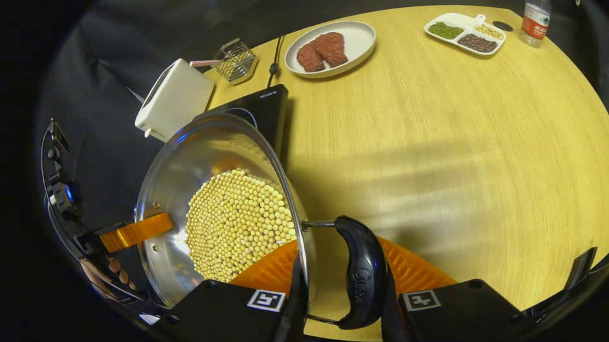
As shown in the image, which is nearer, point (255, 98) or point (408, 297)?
point (408, 297)

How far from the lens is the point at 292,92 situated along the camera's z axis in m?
0.377

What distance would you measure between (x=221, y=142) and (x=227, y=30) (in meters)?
0.551

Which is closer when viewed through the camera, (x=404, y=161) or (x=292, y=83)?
(x=404, y=161)

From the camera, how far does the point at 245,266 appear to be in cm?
19.3

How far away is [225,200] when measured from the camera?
0.780ft

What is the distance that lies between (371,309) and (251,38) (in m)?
0.727

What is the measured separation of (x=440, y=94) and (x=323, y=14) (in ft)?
1.449

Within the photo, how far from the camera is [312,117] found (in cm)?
33.3

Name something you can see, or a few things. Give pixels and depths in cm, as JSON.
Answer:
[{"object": "light wooden table", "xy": [457, 129], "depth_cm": 21.5}]

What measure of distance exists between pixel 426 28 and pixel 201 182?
51.6cm

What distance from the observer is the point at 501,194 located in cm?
16.3

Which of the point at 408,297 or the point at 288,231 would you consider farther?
the point at 288,231

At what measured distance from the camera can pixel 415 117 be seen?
25.0 cm

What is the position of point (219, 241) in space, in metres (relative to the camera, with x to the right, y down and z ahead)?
(-0.104, 0.096, 0.222)

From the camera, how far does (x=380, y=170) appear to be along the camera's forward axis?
0.251 metres

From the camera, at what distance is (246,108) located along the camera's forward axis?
33.4 centimetres

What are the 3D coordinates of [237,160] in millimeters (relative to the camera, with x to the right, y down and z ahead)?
(-75, -13, 225)
